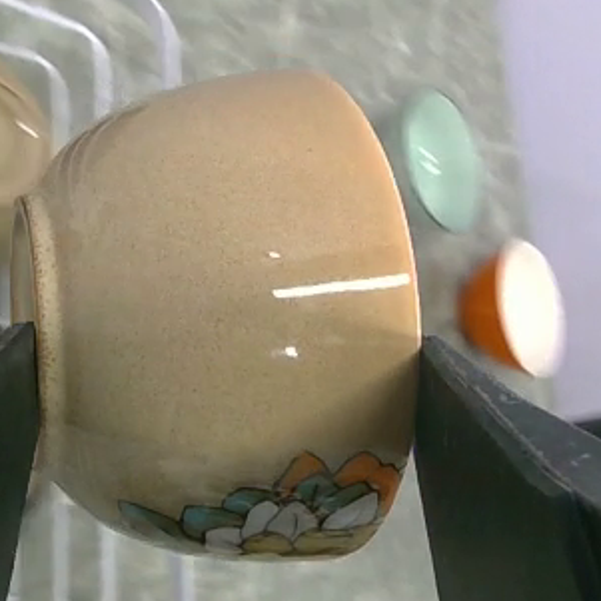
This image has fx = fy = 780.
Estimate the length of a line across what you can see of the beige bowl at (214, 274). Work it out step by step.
Actual size ≈ 9.1 cm
Edges: (215, 80), (215, 554)
Apparent size = 554 - 80 = 474 px
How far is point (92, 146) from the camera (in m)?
0.152
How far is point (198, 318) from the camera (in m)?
0.133
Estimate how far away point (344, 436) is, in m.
0.135
